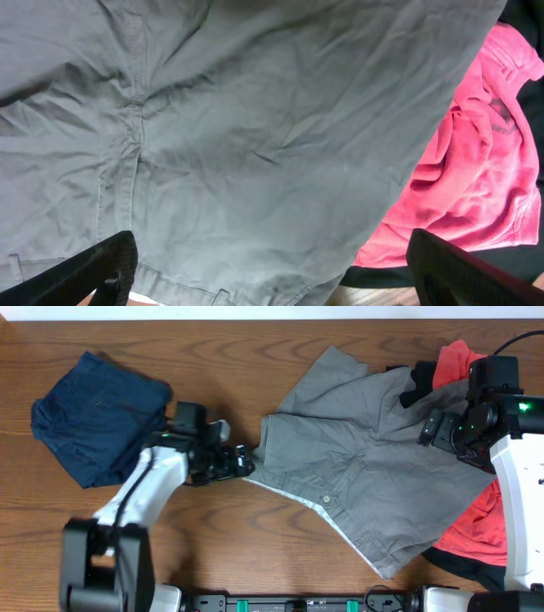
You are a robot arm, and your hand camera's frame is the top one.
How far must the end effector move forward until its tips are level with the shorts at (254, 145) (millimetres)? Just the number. 181
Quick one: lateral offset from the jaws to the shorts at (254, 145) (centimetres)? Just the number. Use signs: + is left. 1.6
